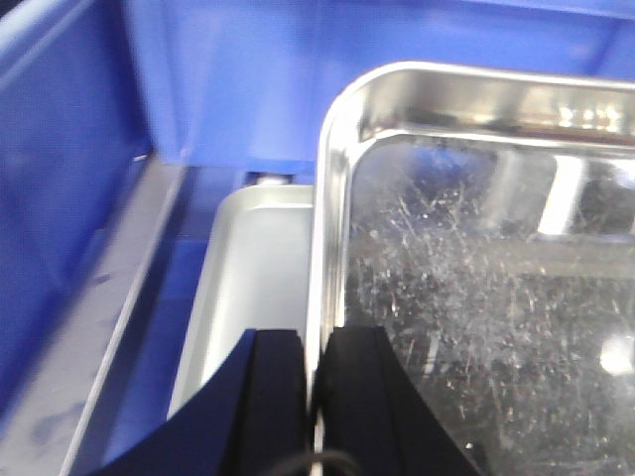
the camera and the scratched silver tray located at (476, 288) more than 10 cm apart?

yep

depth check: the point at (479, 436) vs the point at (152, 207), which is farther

the point at (152, 207)

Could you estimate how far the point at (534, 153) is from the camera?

21.3 cm

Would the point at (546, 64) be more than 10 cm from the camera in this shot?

yep

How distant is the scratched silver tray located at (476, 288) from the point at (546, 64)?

23.3 cm

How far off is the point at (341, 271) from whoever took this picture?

17.7 cm

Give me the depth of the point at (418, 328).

17.0 cm

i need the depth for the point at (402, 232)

19.0 cm

